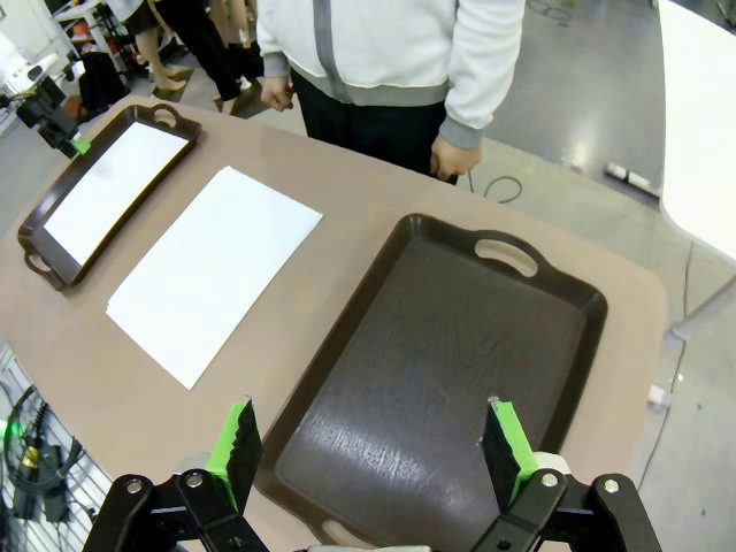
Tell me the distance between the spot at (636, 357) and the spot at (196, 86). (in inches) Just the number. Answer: 103.2
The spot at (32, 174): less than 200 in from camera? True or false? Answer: True.
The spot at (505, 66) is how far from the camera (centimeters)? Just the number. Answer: 53.1
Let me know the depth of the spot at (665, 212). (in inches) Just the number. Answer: 21.8
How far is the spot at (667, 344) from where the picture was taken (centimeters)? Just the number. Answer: 128.6
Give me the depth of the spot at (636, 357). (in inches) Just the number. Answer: 17.6
